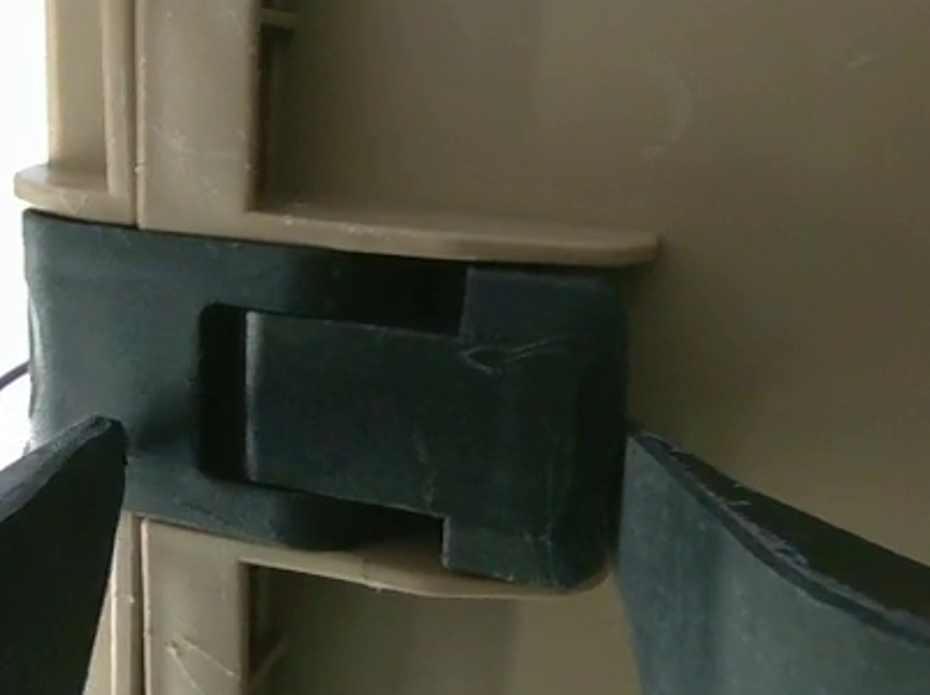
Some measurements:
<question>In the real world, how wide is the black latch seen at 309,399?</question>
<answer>about 4.8 cm</answer>
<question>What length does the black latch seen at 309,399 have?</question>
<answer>about 9.9 cm</answer>
